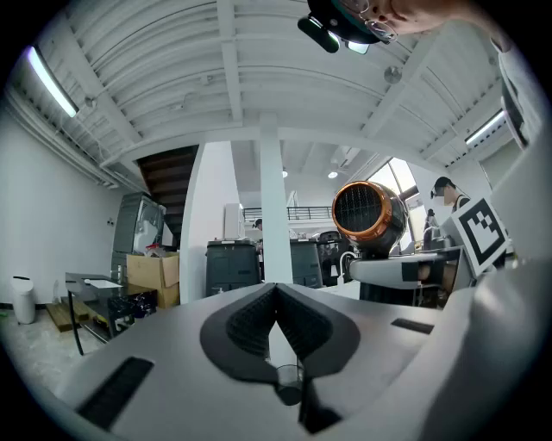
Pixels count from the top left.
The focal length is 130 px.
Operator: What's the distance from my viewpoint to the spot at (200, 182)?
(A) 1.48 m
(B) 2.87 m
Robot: (A) 1.48 m
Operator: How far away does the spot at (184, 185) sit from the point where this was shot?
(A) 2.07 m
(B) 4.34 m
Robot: (A) 2.07 m
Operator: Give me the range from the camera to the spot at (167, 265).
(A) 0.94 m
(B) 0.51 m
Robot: (A) 0.94 m
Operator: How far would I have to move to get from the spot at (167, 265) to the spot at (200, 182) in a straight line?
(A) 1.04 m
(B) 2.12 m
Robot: (A) 1.04 m
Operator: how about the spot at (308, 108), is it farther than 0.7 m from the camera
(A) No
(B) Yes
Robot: (B) Yes
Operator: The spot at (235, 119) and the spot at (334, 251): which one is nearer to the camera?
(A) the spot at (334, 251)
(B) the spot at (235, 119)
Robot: (B) the spot at (235, 119)
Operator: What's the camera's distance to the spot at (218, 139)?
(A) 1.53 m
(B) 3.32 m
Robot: (A) 1.53 m
